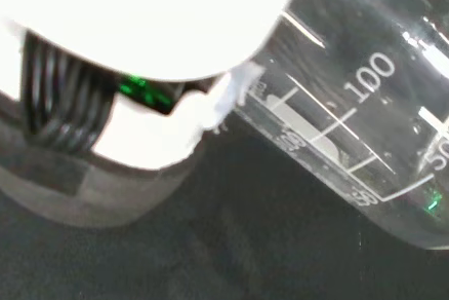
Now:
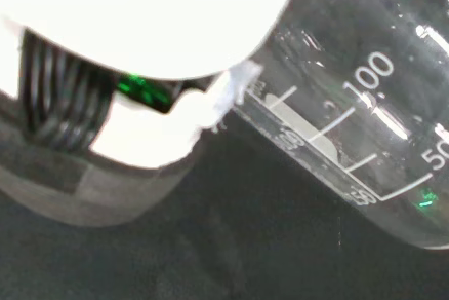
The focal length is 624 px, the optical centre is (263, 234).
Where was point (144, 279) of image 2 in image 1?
[155, 282]
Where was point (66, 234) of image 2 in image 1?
[75, 235]
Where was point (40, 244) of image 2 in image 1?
[49, 245]
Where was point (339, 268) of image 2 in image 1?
[361, 270]
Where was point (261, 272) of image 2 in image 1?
[278, 274]
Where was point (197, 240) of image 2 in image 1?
[210, 241]
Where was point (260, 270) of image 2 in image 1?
[277, 272]
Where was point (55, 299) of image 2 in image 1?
out of view
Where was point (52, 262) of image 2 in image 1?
[61, 264]
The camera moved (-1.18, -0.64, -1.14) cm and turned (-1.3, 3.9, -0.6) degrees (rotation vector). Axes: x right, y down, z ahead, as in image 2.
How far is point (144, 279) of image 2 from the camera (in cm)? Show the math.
In image 1: (155, 282)
Lens distortion: small
Without the rotation = (155, 282) rotated by (1.3, -3.9, 0.6) degrees = (110, 267)
Disparity in x = 110 - 144 = -34 px
Pixels from centre = 110 - 263 = -153 px
Depth = (focal length · move right - pixels from centre · move ahead) / disparity = (624 · (-1.18) - (-153) · (-1.14)) / (-34) = (-736.32 - 174.42) / (-34) = -910.74 / (-34) = 26.8 cm
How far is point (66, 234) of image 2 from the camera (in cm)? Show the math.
In image 1: (75, 235)
Lens distortion: small
Without the rotation = (75, 235) rotated by (1.3, -3.9, 0.6) degrees = (28, 218)
Disparity in x = 28 - 66 = -38 px
Pixels from centre = 28 - 263 = -235 px
Depth = (focal length · move right - pixels from centre · move ahead) / disparity = (624 · (-1.18) - (-235) · (-1.14)) / (-38) = (-736.32 - 267.9) / (-38) = -1004.22 / (-38) = 26.4 cm
